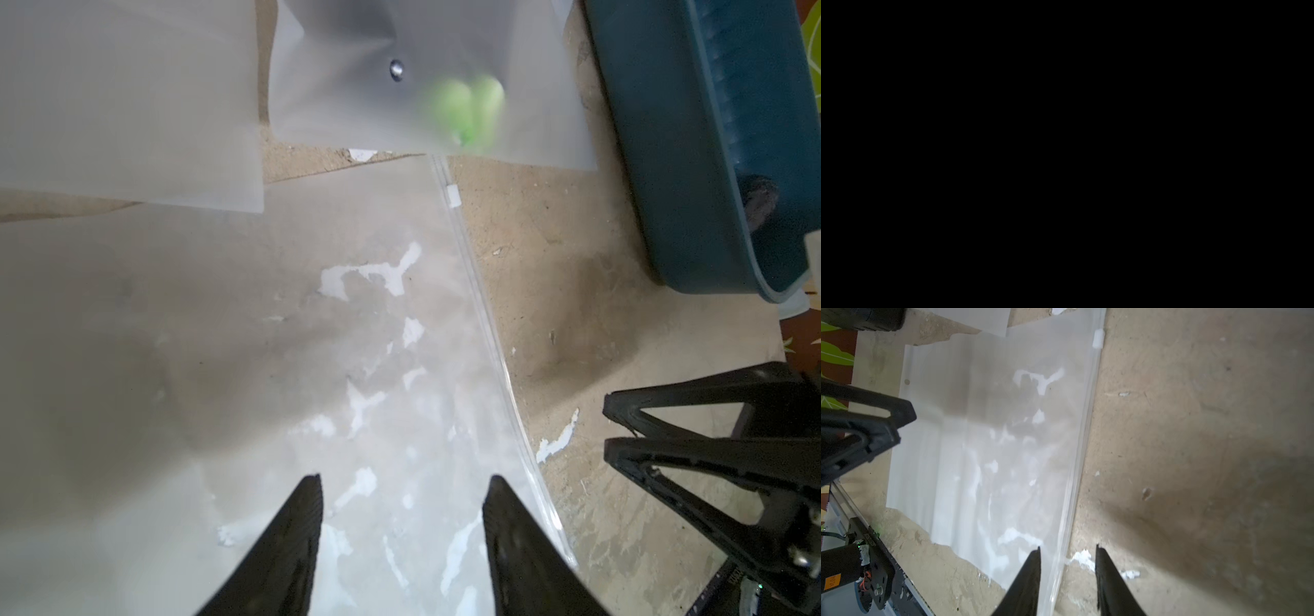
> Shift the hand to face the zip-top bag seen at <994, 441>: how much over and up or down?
left: 8.1 cm, then up: 2.1 cm
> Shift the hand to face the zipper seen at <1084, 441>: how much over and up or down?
right: 1.4 cm, then up: 3.8 cm
